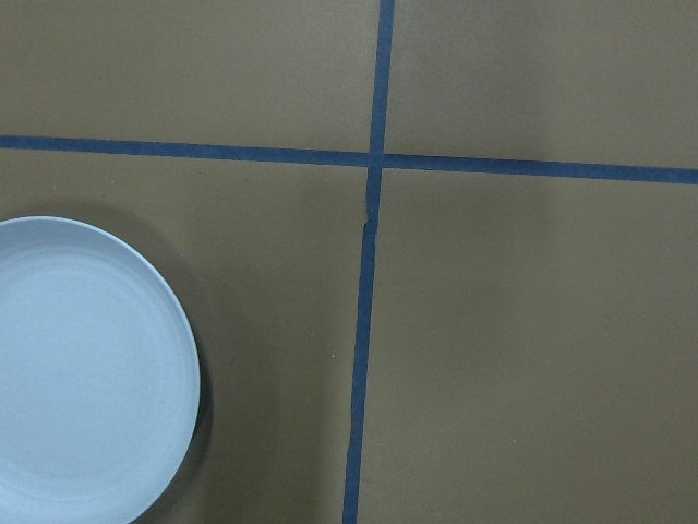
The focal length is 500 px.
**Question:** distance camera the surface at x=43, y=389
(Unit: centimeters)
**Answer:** The image puts the surface at x=43, y=389 at a depth of 37.5 centimetres.

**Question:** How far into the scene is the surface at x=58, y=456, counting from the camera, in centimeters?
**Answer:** From the viewpoint of this photo, the surface at x=58, y=456 is 37.3 centimetres away.

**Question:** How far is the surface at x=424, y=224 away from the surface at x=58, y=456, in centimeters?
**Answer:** The segment joining the surface at x=424, y=224 and the surface at x=58, y=456 has a length of 32.0 centimetres.

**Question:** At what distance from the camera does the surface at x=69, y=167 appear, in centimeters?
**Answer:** The camera is separated from the surface at x=69, y=167 by 38.1 centimetres.

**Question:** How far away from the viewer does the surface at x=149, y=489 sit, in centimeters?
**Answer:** The camera is separated from the surface at x=149, y=489 by 35.5 centimetres.

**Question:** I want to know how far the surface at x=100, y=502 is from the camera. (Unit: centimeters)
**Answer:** The range from the camera to the surface at x=100, y=502 is 36.3 centimetres.

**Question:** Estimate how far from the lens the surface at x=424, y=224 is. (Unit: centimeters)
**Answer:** The surface at x=424, y=224 has a depth from the camera of 35.9 centimetres.

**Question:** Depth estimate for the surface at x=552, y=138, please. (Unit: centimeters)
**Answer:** Along the camera's viewing axis, the surface at x=552, y=138 is 35.3 centimetres out.

